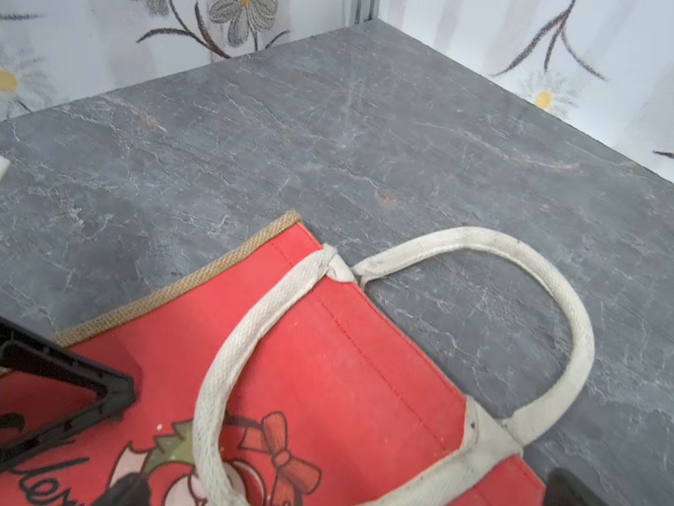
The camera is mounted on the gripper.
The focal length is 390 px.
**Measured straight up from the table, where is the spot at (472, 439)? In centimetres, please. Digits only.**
1.9

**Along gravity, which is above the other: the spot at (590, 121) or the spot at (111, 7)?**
spot at (111, 7)

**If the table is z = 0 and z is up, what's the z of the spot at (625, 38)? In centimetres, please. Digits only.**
8.4

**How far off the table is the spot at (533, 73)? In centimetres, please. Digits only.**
2.1

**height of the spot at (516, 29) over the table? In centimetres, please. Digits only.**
5.3

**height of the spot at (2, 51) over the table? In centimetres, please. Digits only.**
2.8

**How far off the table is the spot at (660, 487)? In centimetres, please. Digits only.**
0.0

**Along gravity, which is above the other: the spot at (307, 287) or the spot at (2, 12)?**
spot at (2, 12)

